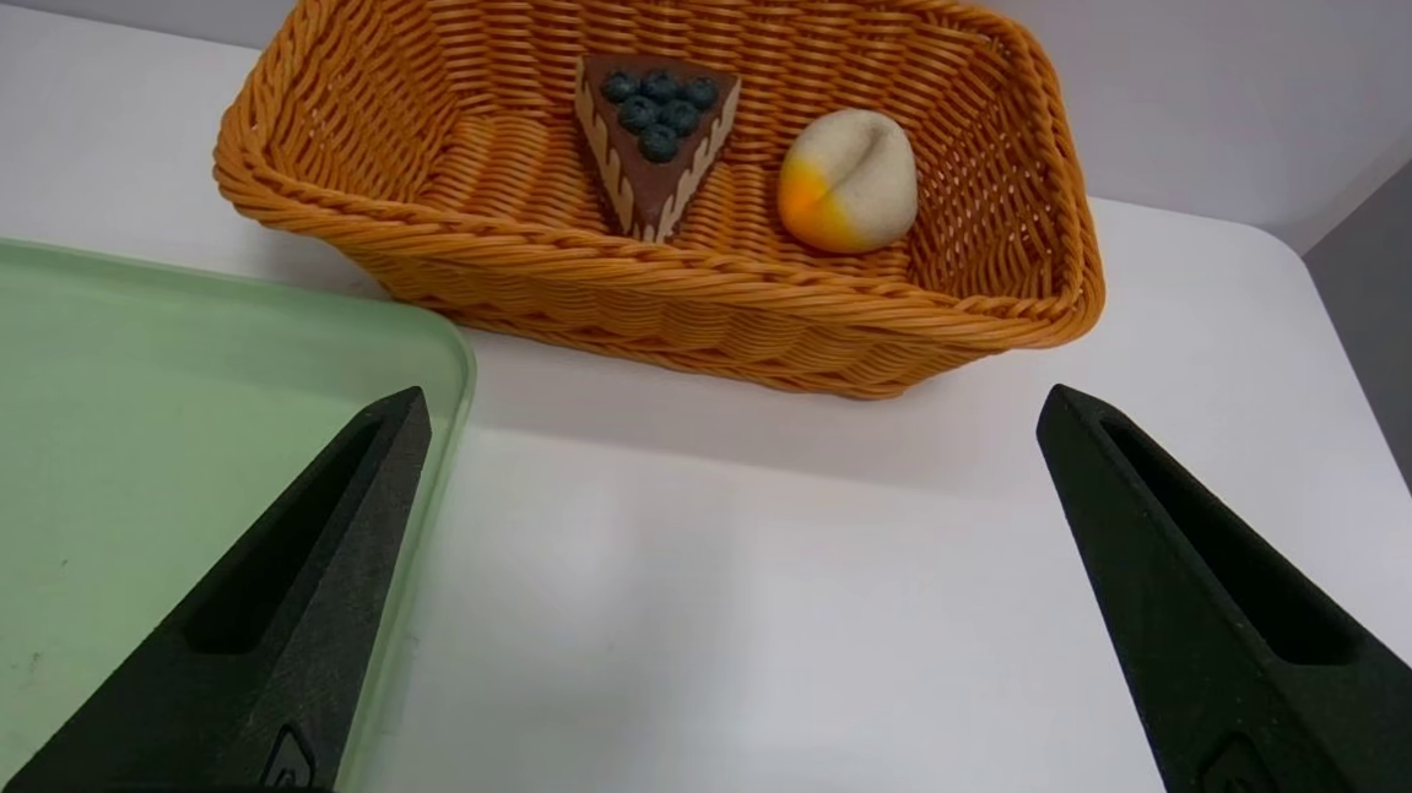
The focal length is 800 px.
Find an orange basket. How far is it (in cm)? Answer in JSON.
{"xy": [396, 151], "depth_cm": 34.3}
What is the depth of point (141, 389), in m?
0.297
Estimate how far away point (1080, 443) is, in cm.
10.2
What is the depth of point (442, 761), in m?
0.243
